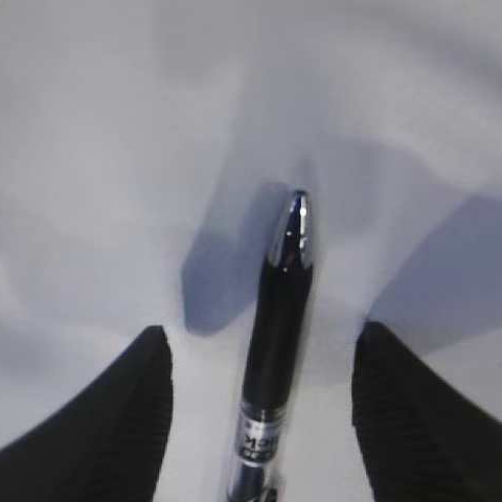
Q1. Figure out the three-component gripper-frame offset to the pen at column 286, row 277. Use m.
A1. 0.006 m right, 0.019 m up, 0.005 m back.

